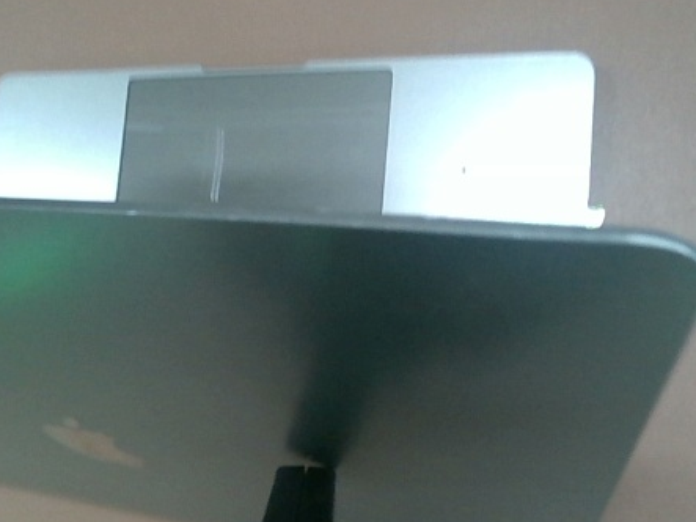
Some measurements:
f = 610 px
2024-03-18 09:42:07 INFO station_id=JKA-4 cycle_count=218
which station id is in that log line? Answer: The station id in the log line is JKA-4.
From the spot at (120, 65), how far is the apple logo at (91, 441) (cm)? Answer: 20.8 cm
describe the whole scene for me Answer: A laptop with a dark lid and a silver palm rest sits against a plain brownish surface. The lid fills most of the lower part of the view, with a faint logo at the lower left and a green tint on its left side. A dark gripper tip pokes in from the bottom edge.
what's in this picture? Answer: A partly open laptop seen from over the back of its dark lid, with its trackpad and silver palm rest visible past the lid's edge.
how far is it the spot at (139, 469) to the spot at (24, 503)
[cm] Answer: 14.1 cm
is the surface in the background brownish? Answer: Yes, the background surface is a brownish tone.
